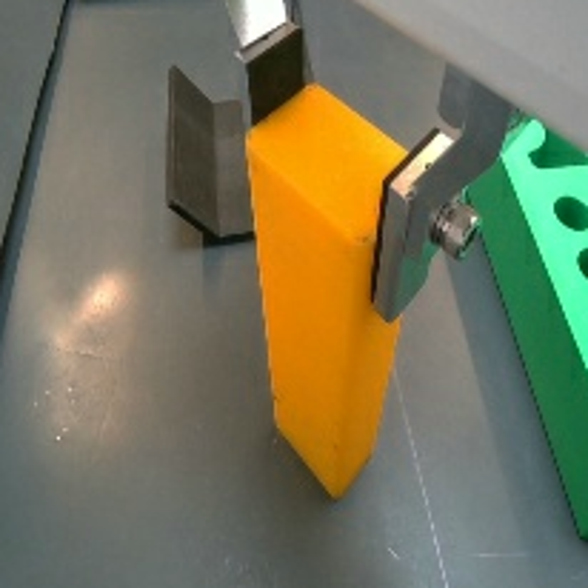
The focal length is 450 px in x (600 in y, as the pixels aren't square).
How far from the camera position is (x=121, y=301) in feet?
0.985

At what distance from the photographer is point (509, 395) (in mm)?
259

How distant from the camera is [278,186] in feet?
0.465

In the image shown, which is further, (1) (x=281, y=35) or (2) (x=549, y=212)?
(2) (x=549, y=212)

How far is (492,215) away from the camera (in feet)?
0.980

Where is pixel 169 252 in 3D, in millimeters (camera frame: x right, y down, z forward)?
(-87, -22, 319)

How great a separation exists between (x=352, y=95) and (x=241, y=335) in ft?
0.691

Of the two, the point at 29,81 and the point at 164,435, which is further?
the point at 29,81

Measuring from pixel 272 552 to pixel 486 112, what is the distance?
7.37 inches

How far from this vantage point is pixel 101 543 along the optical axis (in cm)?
22.8

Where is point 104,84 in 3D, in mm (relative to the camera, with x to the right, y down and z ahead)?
(-174, -144, 417)

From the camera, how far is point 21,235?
0.331 m

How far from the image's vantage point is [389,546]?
0.222 m

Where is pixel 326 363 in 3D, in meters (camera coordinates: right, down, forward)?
(0.013, 0.021, 0.174)

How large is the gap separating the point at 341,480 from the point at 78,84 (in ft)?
1.196

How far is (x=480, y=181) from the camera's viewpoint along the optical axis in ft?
1.034

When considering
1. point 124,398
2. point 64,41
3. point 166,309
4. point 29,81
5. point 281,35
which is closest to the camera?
point 281,35

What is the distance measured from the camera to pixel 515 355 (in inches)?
10.66

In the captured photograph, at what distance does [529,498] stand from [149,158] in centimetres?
32.4

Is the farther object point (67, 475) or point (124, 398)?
point (124, 398)

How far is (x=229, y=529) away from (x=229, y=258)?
0.460ft

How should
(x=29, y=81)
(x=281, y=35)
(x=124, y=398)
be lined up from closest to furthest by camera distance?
(x=281, y=35), (x=124, y=398), (x=29, y=81)

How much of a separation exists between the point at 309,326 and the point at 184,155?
7.54 inches
